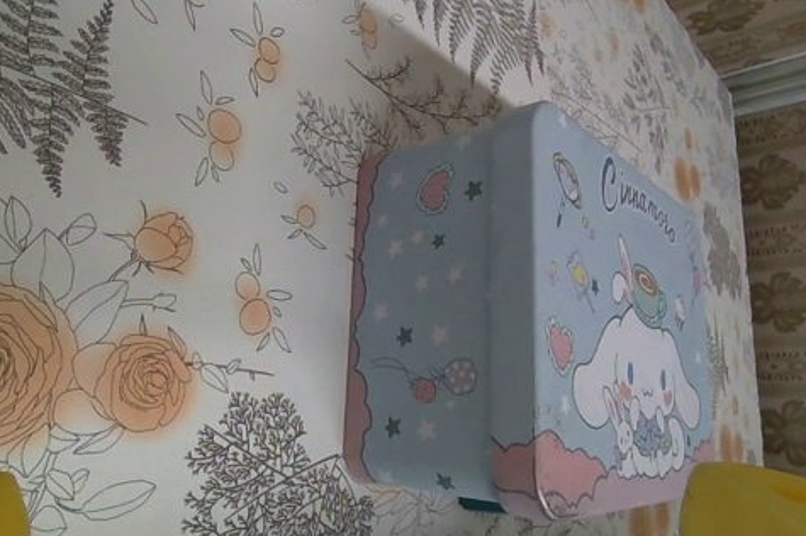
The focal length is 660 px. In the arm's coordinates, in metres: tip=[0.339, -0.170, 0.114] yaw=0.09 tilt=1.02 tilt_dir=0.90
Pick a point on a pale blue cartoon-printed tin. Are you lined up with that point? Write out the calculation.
Pale blue cartoon-printed tin: pixel (528, 346)
Going straight down, the gripper lands at: (48, 460)
Error right in the picture ≈ 0.102 m
Error up in the picture ≈ 0.028 m
Picture right, in the arm's axes = (cos(yaw), sin(yaw)) = (cos(0.09), sin(0.09)) = (0.996, 0.090)
Picture up, in the arm's axes = (-sin(yaw), cos(yaw)) = (-0.090, 0.996)
Move = error right * picture right + error up * picture up = 0.102 * (0.996, 0.090) + 0.028 * (-0.090, 0.996) = (0.099, 0.037) m
Target = tip + move = (0.339, -0.170) + (0.099, 0.037) = (0.438, -0.133) m
Distance to move = sqrt(0.099^2 + 0.037^2) = 0.106 m
Lined up (within 0.02 m)? 0.106 >= 0.02, so no
